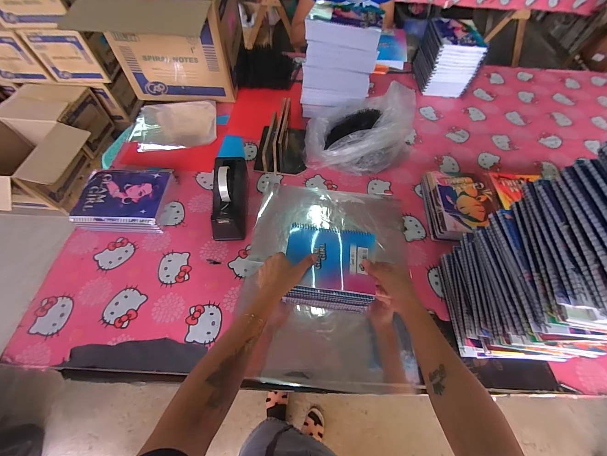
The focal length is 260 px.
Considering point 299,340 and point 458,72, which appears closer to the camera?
point 299,340

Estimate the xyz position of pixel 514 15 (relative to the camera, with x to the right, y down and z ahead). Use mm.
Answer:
(1538, -1552, 1915)

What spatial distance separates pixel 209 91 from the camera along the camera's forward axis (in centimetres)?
93.2

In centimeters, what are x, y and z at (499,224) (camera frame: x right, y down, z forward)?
(33.2, -0.7, 44.5)

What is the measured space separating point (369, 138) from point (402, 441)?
134.4 centimetres

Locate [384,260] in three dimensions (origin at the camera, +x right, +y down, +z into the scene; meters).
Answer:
(0.205, 0.082, 0.663)

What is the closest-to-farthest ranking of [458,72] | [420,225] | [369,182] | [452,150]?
1. [420,225]
2. [369,182]
3. [452,150]
4. [458,72]

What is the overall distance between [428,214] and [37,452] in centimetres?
178.4

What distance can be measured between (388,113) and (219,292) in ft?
2.099

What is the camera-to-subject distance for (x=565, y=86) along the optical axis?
3.741ft

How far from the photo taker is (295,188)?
0.756 metres

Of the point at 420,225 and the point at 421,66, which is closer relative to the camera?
the point at 420,225

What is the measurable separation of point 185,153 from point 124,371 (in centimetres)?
59.9

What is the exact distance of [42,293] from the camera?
58.2cm

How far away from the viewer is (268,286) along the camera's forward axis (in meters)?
0.488

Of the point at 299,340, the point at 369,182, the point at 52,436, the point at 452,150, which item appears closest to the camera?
the point at 299,340

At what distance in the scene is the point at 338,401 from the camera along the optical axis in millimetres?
1250

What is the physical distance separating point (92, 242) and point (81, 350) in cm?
25.4

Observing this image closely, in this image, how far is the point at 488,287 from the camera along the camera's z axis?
0.474 m

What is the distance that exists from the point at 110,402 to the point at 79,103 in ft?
6.022

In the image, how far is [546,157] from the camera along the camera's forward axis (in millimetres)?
874

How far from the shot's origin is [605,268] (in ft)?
0.987
